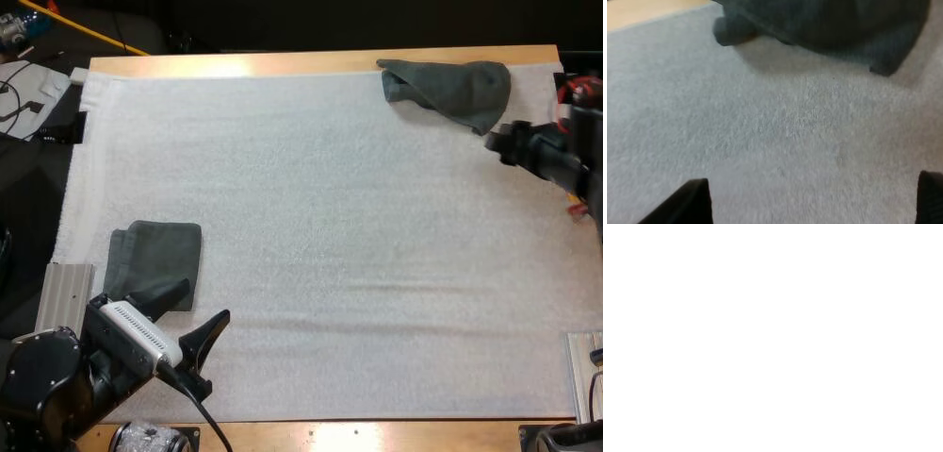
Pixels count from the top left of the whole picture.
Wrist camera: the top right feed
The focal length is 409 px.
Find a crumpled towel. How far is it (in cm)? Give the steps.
Location: (833, 1)
Edges: (723, 10), (929, 10)
Apparent size = 929 - 723 = 206 px
Actual size ≈ 24.5 cm
Distance = focal length × actual size / apparent size = 409 × 24.5 / 206 = 48.6 cm
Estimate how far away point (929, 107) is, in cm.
42.5
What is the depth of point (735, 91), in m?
0.497
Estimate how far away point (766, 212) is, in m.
0.423
